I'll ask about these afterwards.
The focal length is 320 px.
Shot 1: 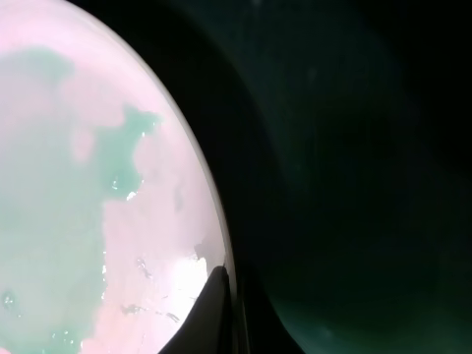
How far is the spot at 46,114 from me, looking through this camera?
0.118 metres
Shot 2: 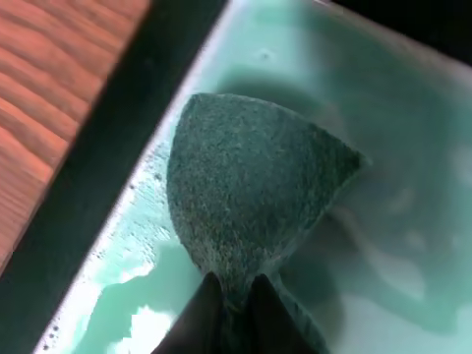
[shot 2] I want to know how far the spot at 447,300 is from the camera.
0.122 metres
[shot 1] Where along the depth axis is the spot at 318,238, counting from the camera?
0.096 metres
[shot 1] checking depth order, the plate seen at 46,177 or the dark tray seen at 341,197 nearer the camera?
the dark tray
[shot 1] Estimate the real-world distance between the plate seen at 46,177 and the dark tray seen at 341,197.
0.106 metres
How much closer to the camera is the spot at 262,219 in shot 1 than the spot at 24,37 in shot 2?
0.041 metres
